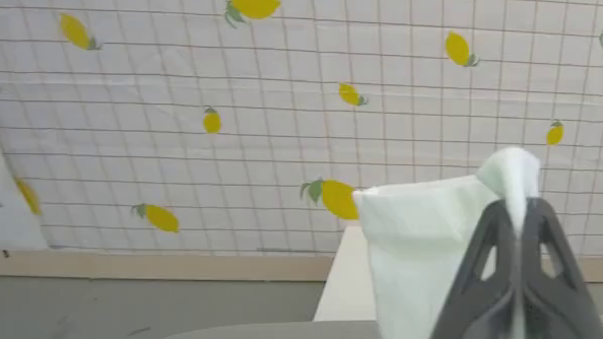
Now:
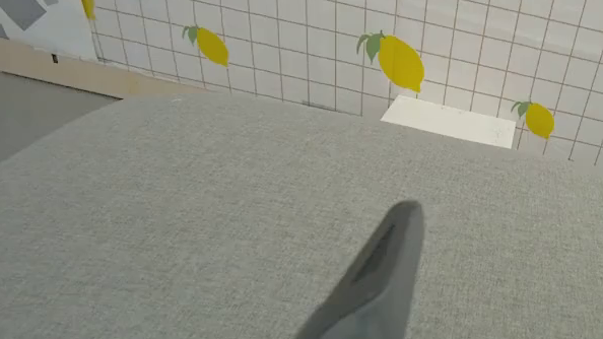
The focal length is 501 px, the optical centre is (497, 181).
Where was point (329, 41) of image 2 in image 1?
[273, 194]
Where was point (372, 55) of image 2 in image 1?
[315, 198]
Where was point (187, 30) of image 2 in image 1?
[135, 209]
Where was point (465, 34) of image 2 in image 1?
[397, 166]
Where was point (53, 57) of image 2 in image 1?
[4, 253]
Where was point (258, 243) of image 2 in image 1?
out of view
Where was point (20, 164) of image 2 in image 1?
out of view
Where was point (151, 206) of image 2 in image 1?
out of view
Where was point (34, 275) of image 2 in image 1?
out of view
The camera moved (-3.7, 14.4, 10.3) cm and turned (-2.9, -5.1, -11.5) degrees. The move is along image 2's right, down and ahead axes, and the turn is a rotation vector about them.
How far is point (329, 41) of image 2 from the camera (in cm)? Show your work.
In image 1: (273, 194)
Lens distortion: small
With the camera's turn undone = (273, 194) rotated by (2.9, 5.1, 11.5) degrees = (328, 130)
Shift in y = 130 - 41 = 89 px
Pixels from centre = 130 - 181 = -51 px
Depth = (focal length · move down - pixels from centre · move ahead) / shift = (501 · 14.4 - (-51) · 10.3) / 89 = (7214.4 - (-525.3)) / 89 = 7739.7 / 89 = 87.0 cm
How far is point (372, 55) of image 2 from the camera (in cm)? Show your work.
In image 1: (315, 198)
Lens distortion: small
With the camera's turn undone = (315, 198) rotated by (2.9, 5.1, 11.5) degrees = (366, 141)
Shift in y = 141 - 55 = 86 px
Pixels from centre = 141 - 181 = -40 px
Depth = (focal length · move down - pixels from centre · move ahead) / shift = (501 · 14.4 - (-40) · 10.3) / 86 = (7214.4 - (-412)) / 86 = 7626.4 / 86 = 88.7 cm
